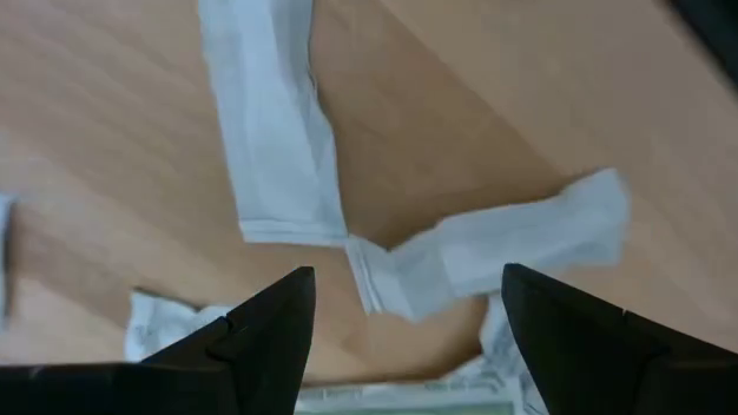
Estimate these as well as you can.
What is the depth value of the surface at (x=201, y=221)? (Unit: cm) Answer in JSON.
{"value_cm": 11.6}
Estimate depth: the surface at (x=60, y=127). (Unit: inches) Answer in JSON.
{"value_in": 4.1}
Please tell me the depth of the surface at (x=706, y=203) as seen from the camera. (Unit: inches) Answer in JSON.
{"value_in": 4.3}
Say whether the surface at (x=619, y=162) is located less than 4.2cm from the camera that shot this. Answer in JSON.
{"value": false}
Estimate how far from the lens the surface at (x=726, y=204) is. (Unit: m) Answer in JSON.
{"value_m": 0.108}
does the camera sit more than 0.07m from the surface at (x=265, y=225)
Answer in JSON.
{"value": true}
